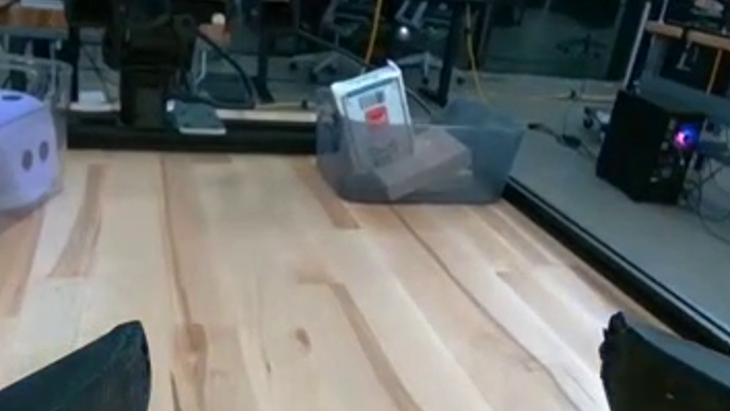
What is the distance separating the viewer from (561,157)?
3.987 m

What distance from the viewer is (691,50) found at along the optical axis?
361.6 centimetres

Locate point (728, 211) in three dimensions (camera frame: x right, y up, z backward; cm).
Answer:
(182.4, -3.5, -346.7)

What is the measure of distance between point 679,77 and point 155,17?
3689 millimetres

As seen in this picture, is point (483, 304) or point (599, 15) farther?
point (599, 15)

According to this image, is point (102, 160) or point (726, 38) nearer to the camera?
point (102, 160)

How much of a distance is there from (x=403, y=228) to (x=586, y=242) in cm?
16.4

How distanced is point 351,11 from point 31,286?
378.6 cm

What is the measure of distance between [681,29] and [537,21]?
1714 mm

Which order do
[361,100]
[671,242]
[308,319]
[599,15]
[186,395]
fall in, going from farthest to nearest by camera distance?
[599,15], [671,242], [361,100], [308,319], [186,395]

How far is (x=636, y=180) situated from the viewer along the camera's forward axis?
3.450 meters

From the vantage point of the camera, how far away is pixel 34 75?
0.572 m

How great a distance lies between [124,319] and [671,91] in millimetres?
3580

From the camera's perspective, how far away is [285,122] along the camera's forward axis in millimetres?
819

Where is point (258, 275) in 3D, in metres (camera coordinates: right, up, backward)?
(-0.079, -0.052, -0.492)

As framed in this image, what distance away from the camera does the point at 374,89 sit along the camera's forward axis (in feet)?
2.104

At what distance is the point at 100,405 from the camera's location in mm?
83

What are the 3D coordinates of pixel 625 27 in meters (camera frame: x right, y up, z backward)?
(1.978, 1.345, -5.302)

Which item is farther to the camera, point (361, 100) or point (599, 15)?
point (599, 15)

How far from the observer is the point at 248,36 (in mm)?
555

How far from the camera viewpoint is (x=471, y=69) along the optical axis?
508.8cm

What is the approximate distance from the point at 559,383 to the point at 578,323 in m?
0.085

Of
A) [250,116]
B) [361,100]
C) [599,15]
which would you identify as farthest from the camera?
[599,15]
